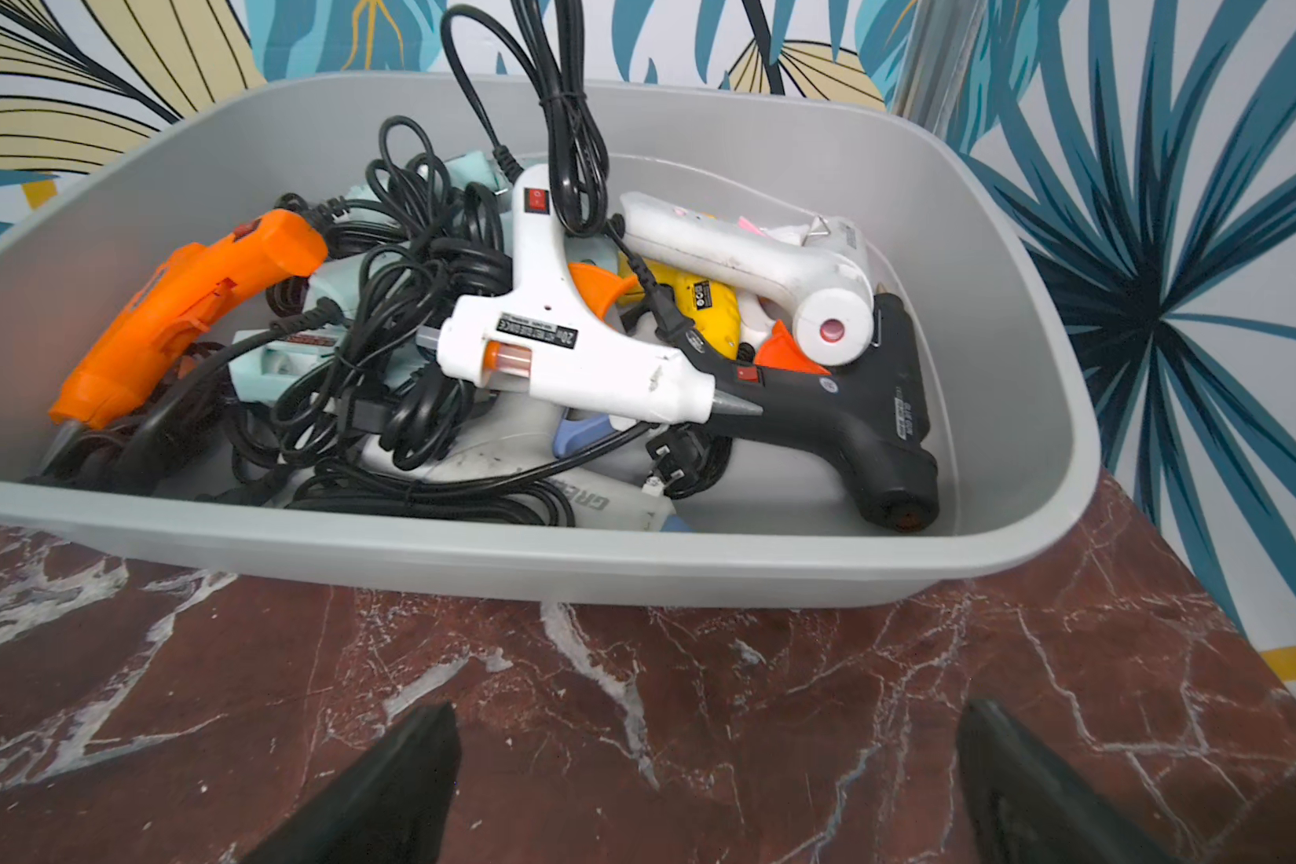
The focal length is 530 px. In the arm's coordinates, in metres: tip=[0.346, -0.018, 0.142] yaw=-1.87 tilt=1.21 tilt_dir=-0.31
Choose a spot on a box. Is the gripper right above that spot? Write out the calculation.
Box: at (614, 560)
Where the gripper would land: (692, 840)
Gap right in the picture ≈ -0.026 m
Gap up in the picture ≈ 0.052 m
Picture right, in the arm's axes = (cos(yaw), sin(yaw)) = (cos(-1.87), sin(-1.87)) = (-0.295, -0.956)
Picture up, in the arm's axes = (-sin(yaw), cos(yaw)) = (0.956, -0.295)
Move = gap right × picture right + gap up × picture up = -0.026 × (-0.295, -0.956) + 0.052 × (0.956, -0.295) = (0.057, 0.010) m
New position = tip + move = (0.346, -0.018) + (0.057, 0.010) = (0.403, -0.008) m
Length of the move = √(0.057² + 0.010²) = 0.058 m
Lined up (within 0.02 m)? 0.058 ≥ 0.02, so no
